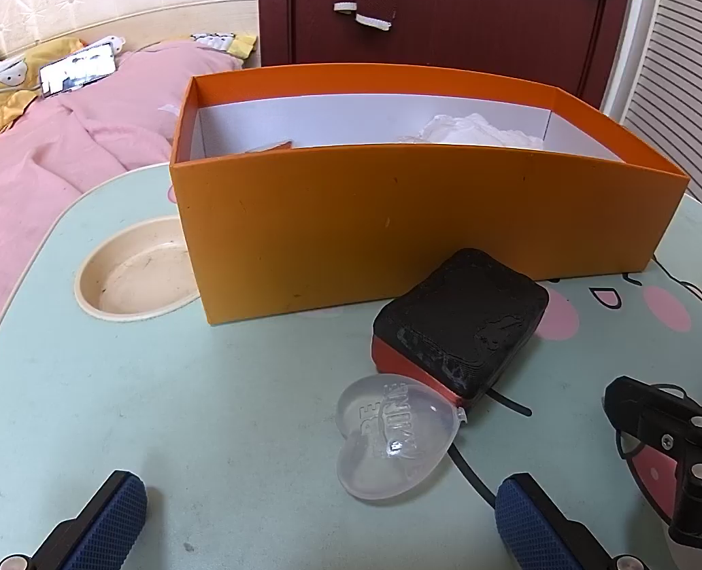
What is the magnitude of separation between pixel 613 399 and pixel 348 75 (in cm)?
20.8

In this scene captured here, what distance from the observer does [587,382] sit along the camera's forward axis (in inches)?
5.68

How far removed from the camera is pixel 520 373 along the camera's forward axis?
0.478 feet

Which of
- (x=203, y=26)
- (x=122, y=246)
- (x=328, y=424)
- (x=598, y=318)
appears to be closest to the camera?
(x=328, y=424)

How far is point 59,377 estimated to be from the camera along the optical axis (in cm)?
13.1

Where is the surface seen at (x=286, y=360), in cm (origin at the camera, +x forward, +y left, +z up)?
(14.4, 2.3, -2.6)

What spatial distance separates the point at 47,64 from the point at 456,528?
95.8 cm

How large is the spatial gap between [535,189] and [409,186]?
5.3 cm

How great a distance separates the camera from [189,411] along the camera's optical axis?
0.412 feet

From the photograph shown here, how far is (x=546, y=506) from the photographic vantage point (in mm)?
81

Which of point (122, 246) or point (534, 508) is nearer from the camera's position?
point (534, 508)

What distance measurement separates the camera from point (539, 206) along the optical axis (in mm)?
153

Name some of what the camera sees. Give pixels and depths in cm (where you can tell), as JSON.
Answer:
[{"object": "clear heart-shaped lid", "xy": [392, 439]}, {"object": "black case", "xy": [460, 327], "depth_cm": 12.3}, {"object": "green table", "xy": [62, 433], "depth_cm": 11.3}, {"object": "orange box", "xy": [424, 236], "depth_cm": 15.0}]

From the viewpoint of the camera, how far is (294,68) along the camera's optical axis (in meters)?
0.211

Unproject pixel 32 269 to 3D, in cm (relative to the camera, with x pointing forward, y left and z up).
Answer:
(18.2, 17.3, 1.7)

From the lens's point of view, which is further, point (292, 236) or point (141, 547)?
point (292, 236)

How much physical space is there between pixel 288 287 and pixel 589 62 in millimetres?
1042

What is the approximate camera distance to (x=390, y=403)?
116 mm
